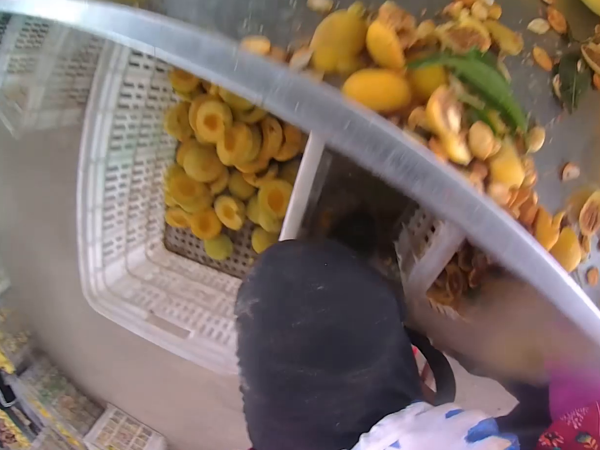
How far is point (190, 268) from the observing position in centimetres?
65.2

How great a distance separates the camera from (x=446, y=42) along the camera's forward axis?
0.139 meters

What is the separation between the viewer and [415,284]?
0.334 m

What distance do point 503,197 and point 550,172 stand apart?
0.216 feet

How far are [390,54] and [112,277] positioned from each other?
0.586m

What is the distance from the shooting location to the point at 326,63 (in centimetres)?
15.9

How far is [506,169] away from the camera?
0.451 ft

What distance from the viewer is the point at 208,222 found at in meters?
0.629

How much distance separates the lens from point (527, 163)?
0.152 m

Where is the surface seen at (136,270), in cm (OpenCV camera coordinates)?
(-36.0, 8.9, 58.4)

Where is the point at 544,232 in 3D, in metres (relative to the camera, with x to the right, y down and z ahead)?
(0.152, 0.001, 0.143)

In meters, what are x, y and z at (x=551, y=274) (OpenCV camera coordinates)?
(0.139, 0.025, 0.123)

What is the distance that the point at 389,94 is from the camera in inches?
5.69

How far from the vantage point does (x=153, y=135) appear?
1.701 feet
